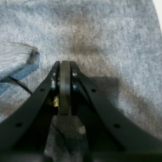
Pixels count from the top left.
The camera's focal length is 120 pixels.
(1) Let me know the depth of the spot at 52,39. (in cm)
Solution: About 11.6 cm.
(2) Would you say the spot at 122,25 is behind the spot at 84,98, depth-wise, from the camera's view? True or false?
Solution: True.
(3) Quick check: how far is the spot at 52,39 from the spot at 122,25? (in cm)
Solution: About 6.4 cm.
